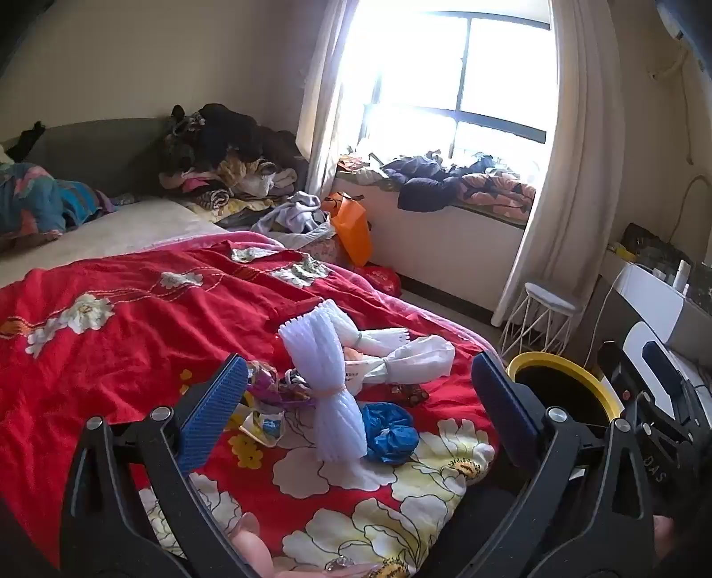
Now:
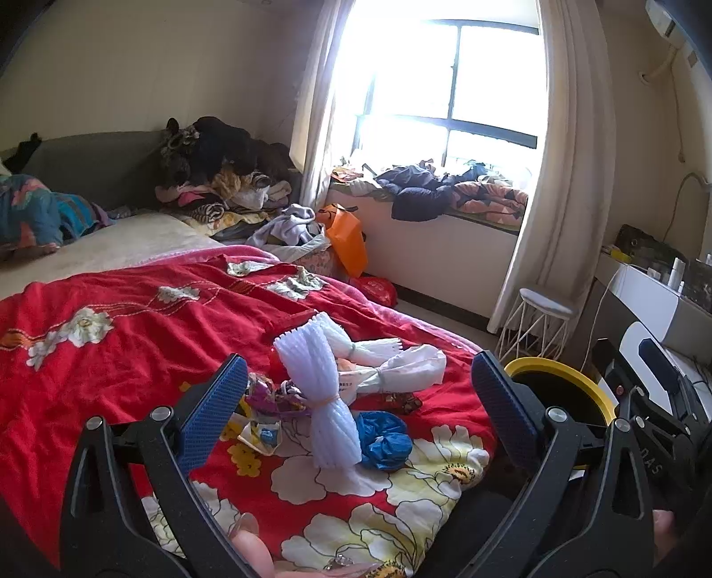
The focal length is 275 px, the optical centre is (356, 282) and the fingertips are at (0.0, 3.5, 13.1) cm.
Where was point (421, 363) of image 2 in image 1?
[429, 354]
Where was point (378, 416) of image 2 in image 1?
[384, 408]
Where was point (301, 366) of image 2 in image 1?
[306, 355]
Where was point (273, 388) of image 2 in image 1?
[277, 377]
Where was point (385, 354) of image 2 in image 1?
[392, 344]
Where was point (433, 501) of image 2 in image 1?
[438, 496]
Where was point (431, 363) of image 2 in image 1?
[439, 354]
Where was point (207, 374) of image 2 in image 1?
[209, 362]
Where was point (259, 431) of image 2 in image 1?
[262, 421]
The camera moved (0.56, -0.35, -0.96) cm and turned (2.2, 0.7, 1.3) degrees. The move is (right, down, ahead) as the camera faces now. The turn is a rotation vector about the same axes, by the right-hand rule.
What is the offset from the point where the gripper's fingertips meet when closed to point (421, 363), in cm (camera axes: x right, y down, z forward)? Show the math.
Match in image 1: (429, 354)
Lens distortion: small
Without the rotation = (429, 354) rotated by (-2.2, -0.7, -1.3) degrees = (428, 363)
Disparity in x = 428 - 421 = 7 px, too small to triangulate
Estimated depth ≈ 31.8 cm
Right of the camera ≈ 8.0 cm
Down from the camera ≈ 9.8 cm
From the fingertips = (right, down, depth) - fingertips = (8.0, 9.8, 31.8) - (0.0, 3.5, 13.1) = (8.0, 6.3, 18.7) cm
Between the fingers? no
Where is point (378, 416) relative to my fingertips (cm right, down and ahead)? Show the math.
Match in image 1: (384, 408)
Lens distortion: small
Without the rotation = (384, 408) rotated by (-2.2, -0.7, -1.3) degrees = (384, 420)
Disparity in x = 384 - 378 = 6 px, too small to triangulate
Estimated depth ≈ 28.2 cm
Right of the camera ≈ 2.4 cm
Down from the camera ≈ 15.1 cm
From the fingertips = (right, down, depth) - fingertips = (2.4, 15.1, 28.2) - (0.0, 3.5, 13.1) = (2.4, 11.6, 15.1) cm
Between the fingers? no
